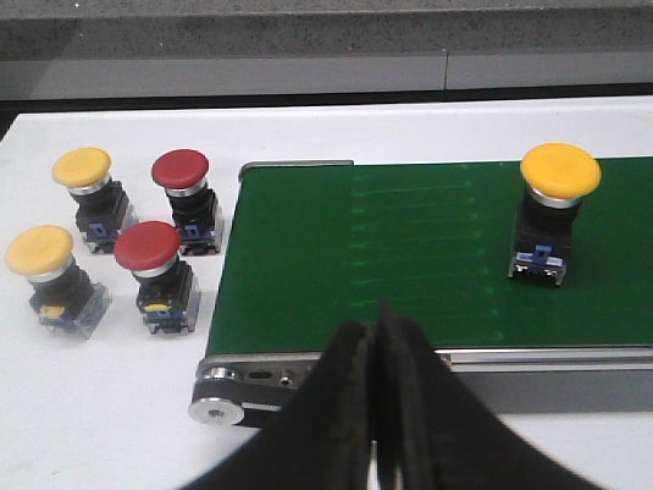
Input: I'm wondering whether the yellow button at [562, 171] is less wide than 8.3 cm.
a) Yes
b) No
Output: a
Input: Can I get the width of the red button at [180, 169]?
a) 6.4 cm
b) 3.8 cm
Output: b
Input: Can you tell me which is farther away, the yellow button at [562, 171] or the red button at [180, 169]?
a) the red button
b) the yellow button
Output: a
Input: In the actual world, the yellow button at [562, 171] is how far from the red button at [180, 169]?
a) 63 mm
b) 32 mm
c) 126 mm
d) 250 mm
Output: d
